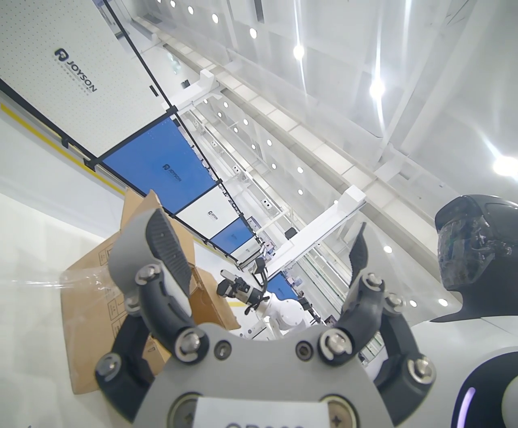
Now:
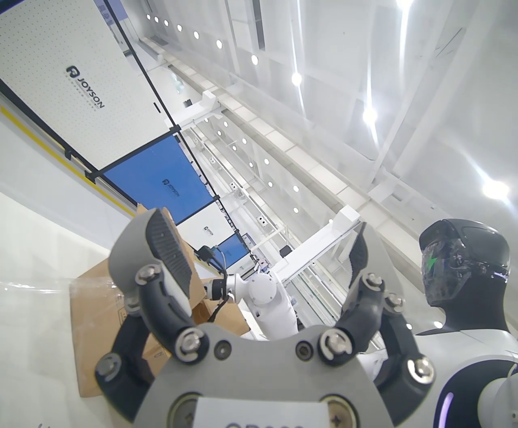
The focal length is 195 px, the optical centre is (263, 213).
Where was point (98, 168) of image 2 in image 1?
[97, 155]
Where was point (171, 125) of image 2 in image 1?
[168, 106]
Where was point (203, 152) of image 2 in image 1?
[204, 135]
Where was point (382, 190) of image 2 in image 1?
[389, 168]
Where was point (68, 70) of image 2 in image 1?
[56, 54]
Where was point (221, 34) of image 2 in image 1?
[216, 7]
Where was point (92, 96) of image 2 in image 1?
[83, 80]
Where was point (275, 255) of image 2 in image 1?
[281, 237]
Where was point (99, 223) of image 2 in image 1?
[102, 212]
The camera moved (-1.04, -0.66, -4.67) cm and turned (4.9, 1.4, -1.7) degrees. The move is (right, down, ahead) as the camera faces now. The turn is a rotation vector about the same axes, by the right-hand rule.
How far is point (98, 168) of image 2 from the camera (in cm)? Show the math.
Same point in image 1: (97, 155)
Lens distortion: too large to triangulate
Depth by eye ≈ 211.6 cm
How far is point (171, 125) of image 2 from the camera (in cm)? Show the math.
Same point in image 1: (168, 106)
Lens distortion: small
Without the rotation = (168, 106) rotated by (-4.9, -1.4, 1.7) degrees = (169, 123)
Disparity in x = 169 - 171 = -2 px, too small to triangulate
Depth by eye ≈ 226.2 cm
